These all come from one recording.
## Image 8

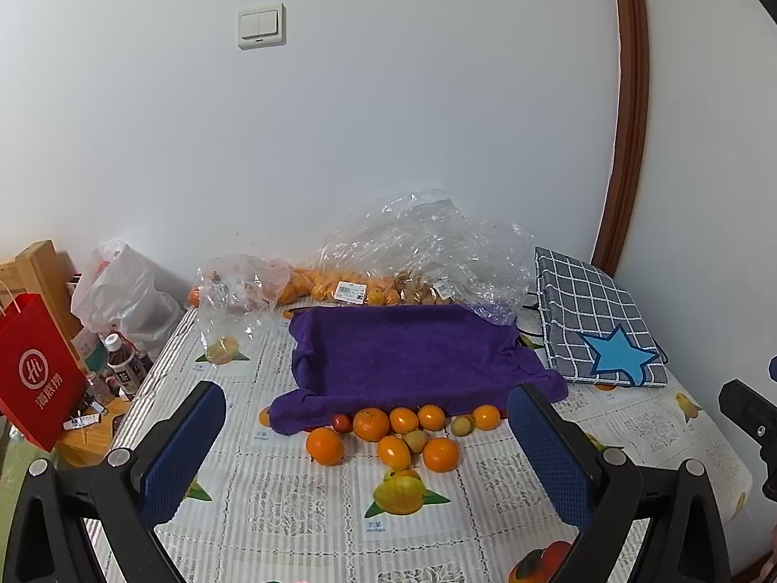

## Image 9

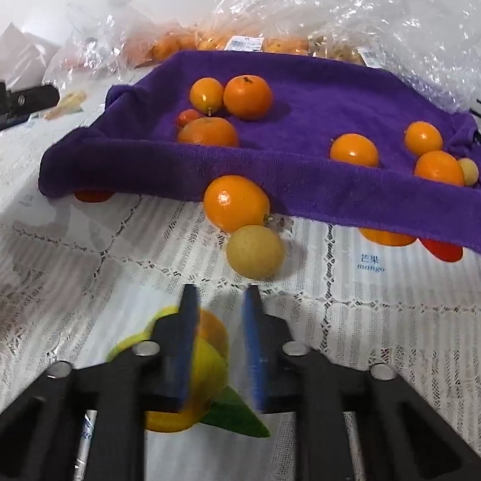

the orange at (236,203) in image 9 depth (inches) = 6
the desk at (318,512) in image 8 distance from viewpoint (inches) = 11
